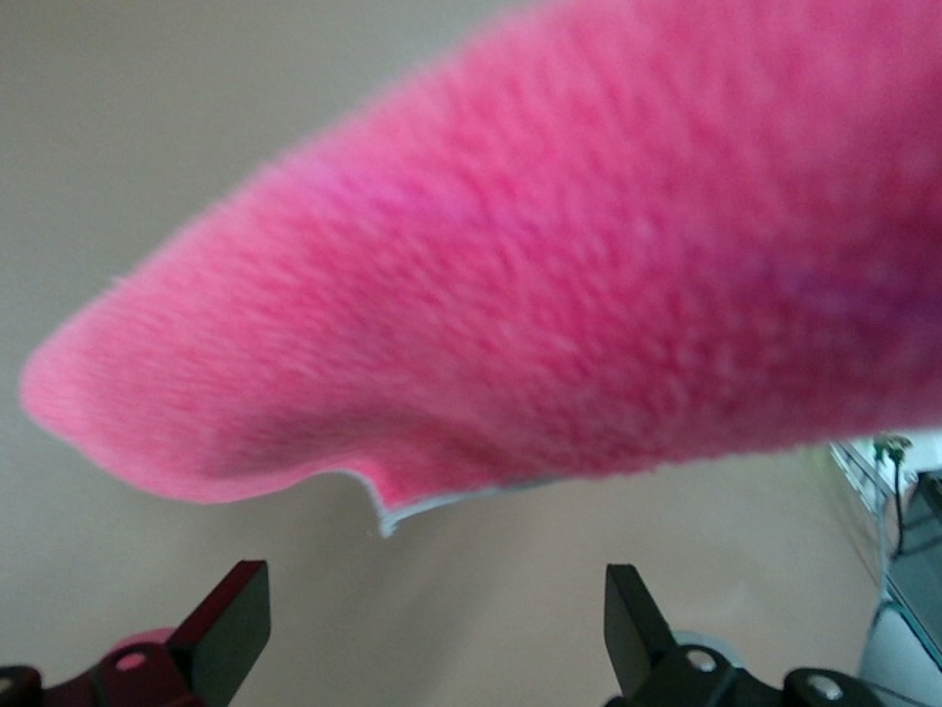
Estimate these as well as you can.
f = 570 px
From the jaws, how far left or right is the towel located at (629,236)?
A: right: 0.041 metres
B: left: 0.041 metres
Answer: A
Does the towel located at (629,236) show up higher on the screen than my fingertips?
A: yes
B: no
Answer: A
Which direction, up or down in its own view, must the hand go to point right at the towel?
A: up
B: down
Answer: A
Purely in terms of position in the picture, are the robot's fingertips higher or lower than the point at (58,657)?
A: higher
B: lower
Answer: A
